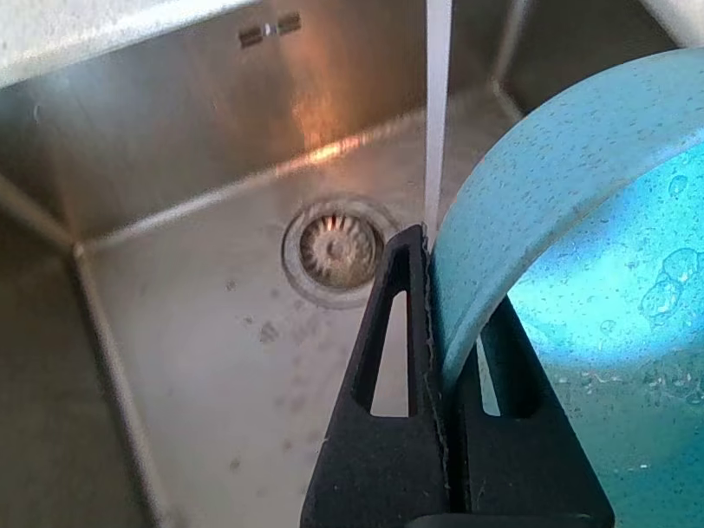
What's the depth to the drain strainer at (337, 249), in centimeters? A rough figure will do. around 58 centimeters
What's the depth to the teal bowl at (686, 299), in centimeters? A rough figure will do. around 15 centimeters
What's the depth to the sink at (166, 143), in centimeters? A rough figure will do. around 50 centimeters
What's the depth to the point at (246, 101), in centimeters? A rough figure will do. around 50 centimeters
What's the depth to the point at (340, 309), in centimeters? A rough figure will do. around 55 centimeters
